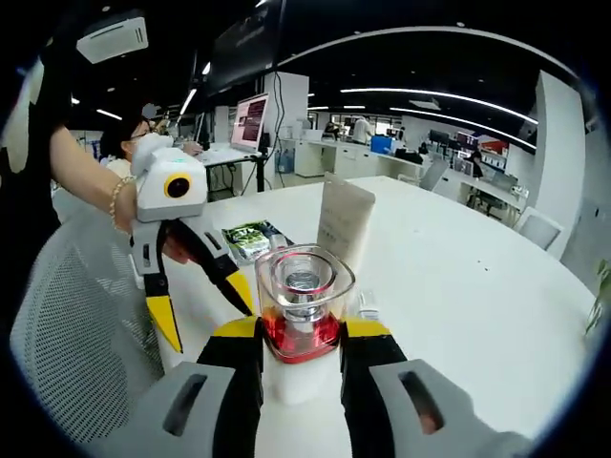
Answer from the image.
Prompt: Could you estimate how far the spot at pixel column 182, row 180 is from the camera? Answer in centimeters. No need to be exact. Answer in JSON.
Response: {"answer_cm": 16}

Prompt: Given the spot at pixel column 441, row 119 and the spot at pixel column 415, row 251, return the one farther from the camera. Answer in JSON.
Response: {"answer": "spot at pixel column 441, row 119"}

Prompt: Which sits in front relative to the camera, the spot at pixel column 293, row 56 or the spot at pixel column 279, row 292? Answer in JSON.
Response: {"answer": "spot at pixel column 279, row 292"}

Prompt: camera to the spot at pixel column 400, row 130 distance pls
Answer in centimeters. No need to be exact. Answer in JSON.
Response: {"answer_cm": 474}

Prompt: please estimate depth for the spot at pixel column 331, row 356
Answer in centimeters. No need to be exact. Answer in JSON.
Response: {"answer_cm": 20}

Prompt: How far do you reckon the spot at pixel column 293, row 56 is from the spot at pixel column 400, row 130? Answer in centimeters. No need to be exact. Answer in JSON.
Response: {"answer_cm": 351}

